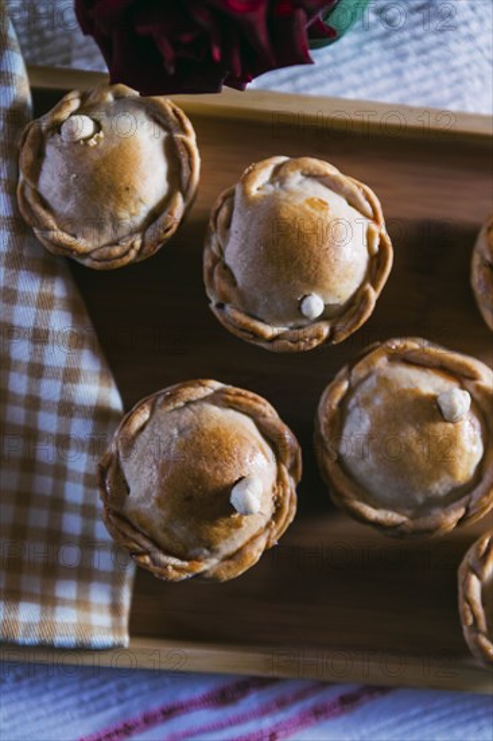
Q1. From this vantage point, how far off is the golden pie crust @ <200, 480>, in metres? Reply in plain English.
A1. The range from the camera to the golden pie crust @ <200, 480> is 0.465 metres.

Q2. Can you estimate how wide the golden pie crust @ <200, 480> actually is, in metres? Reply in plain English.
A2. To fit around the golden pie crust @ <200, 480>, the fingers should spread 0.071 metres.

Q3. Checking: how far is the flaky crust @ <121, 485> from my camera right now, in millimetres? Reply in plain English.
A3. The distance from the camera to the flaky crust @ <121, 485> is 477 millimetres.

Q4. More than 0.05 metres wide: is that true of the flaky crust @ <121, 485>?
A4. yep

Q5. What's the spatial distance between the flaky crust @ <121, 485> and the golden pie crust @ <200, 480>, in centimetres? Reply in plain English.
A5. The distance of the flaky crust @ <121, 485> from the golden pie crust @ <200, 480> is about 3.1 centimetres.

